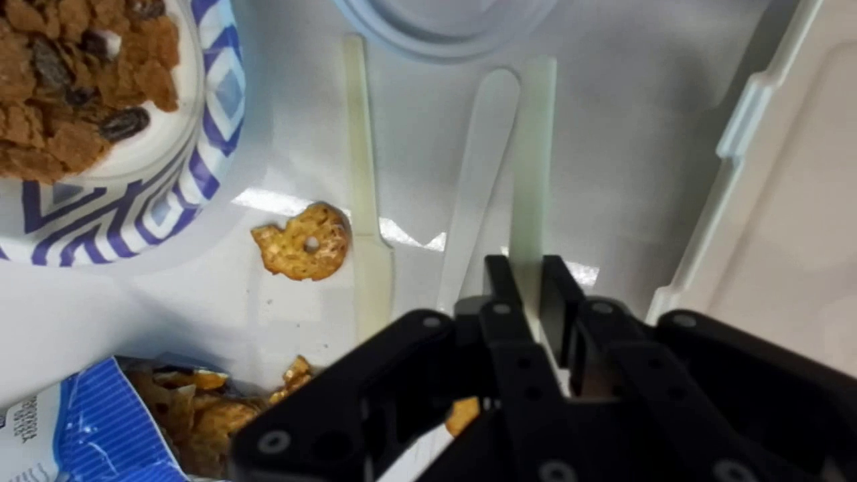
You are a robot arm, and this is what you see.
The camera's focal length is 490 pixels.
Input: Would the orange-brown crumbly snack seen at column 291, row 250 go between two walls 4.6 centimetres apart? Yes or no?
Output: yes
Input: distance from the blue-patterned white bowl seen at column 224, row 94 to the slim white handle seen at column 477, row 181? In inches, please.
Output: Roughly 4.0 inches in a straight line.
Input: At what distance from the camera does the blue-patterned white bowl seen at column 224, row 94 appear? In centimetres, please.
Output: The depth is 16.4 centimetres.
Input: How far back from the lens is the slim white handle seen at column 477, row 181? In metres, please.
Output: The camera is 0.210 metres from the slim white handle seen at column 477, row 181.
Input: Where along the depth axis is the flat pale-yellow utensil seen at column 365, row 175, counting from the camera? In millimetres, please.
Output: The depth is 207 millimetres.
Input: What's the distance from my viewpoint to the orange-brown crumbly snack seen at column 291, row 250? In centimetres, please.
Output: Maybe 21.6 centimetres.
